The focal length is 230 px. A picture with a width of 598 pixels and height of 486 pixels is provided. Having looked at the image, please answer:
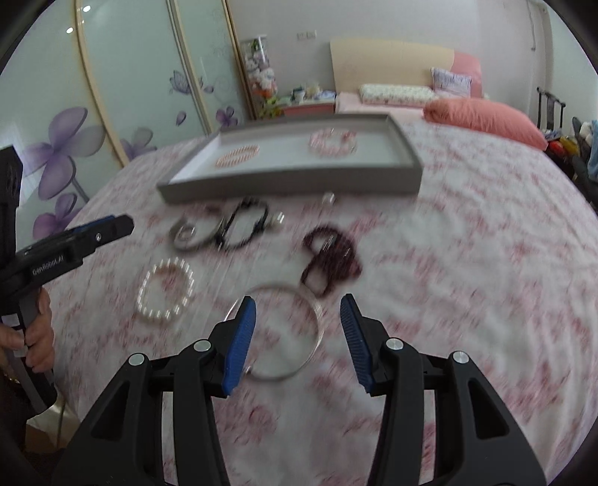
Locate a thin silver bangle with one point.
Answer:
(278, 286)

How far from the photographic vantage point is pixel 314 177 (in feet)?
0.73

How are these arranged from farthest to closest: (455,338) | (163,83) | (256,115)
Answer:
(256,115), (163,83), (455,338)

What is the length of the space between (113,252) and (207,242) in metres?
0.17

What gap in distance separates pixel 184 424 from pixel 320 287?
0.13 metres

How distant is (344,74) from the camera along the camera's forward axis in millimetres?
1646

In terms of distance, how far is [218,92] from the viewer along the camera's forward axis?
4.963 ft

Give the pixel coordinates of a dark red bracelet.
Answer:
(330, 254)

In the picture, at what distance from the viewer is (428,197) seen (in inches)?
8.36

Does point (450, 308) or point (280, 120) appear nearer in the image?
point (450, 308)

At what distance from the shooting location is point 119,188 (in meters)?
0.41

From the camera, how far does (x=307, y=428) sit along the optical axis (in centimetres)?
9.7

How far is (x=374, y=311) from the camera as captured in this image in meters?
0.14

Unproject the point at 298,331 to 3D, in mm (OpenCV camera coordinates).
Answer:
(0, 57, 142)

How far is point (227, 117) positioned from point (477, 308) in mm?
2051

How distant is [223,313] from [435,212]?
20.9cm

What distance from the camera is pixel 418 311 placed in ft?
0.44

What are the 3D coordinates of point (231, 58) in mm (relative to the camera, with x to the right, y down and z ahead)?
(-620, -1718, 1575)

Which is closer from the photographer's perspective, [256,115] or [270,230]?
[270,230]
